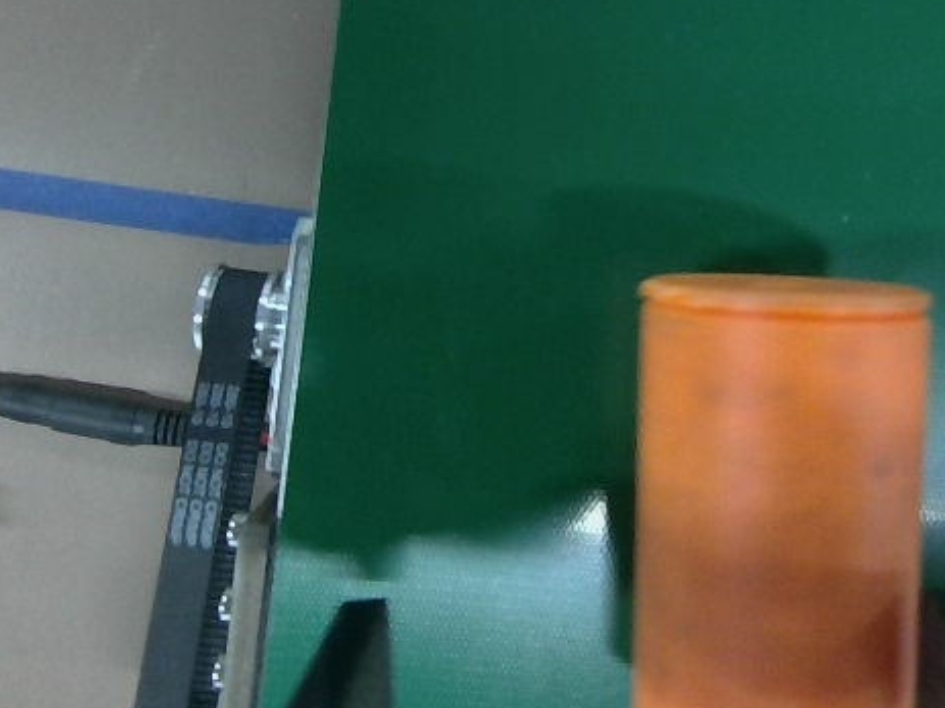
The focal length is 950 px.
how far is the hand from the orange cylinder at 782,384 at the finger tips
Round it. Say it as you would aloud.
Two inches.

